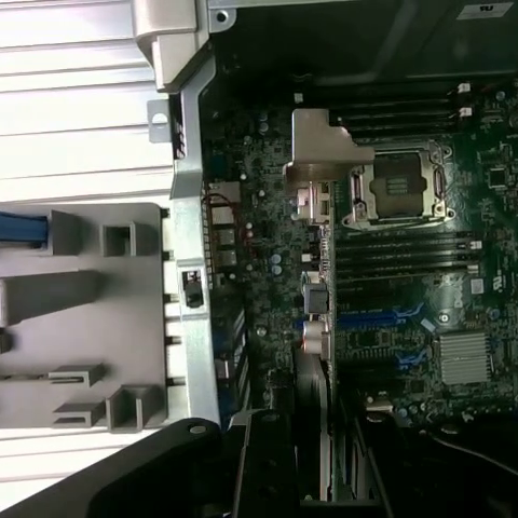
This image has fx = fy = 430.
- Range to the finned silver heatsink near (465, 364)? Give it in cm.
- 38 centimetres
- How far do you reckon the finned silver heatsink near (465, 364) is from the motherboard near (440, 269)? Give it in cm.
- 9 centimetres
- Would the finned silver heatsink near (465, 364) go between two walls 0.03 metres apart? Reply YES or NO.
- NO
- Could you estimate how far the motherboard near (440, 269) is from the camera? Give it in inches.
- 15 inches
